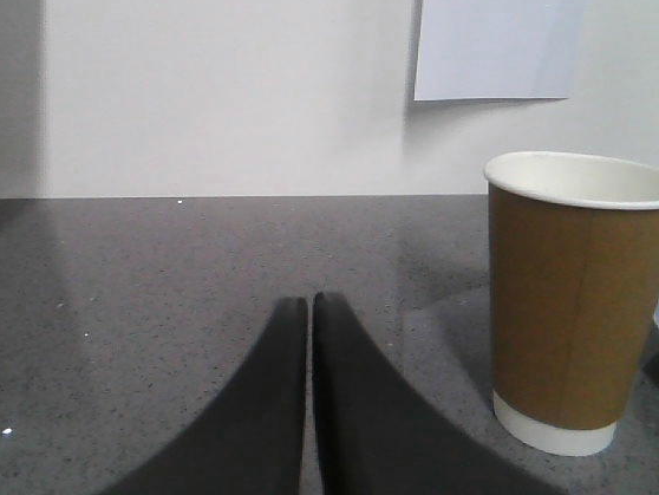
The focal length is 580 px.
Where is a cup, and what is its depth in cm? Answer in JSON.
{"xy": [579, 295], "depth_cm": 24.7}
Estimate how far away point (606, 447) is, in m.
0.278
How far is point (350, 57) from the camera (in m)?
0.629
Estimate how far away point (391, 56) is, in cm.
63.1
